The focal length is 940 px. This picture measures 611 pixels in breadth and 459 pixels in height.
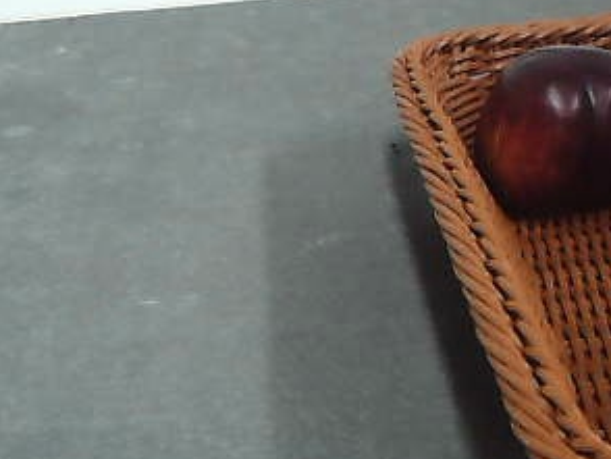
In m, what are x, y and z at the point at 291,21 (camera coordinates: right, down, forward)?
(-0.010, -0.145, 0.676)

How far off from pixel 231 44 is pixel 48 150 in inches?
7.38

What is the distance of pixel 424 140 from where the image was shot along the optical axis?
349mm

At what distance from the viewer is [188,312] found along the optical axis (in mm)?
361

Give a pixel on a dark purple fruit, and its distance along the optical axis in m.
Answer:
[562, 127], 0.357 m

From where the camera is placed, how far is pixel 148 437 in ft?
0.981

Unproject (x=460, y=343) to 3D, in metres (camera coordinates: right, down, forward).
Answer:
(0.054, 0.040, 0.335)

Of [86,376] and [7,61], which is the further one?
[7,61]

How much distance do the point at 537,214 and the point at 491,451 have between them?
0.125 metres

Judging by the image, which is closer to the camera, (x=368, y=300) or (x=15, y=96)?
(x=368, y=300)

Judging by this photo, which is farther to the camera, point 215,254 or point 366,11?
point 366,11

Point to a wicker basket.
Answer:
[562, 337]

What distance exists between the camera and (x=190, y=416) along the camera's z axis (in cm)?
30.8

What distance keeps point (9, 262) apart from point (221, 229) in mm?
94

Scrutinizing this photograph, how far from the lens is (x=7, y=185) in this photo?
46.5 centimetres

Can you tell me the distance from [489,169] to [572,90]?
1.67 inches

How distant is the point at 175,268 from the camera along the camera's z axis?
389mm

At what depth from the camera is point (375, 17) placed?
0.670 m

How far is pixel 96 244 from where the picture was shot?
40.9cm
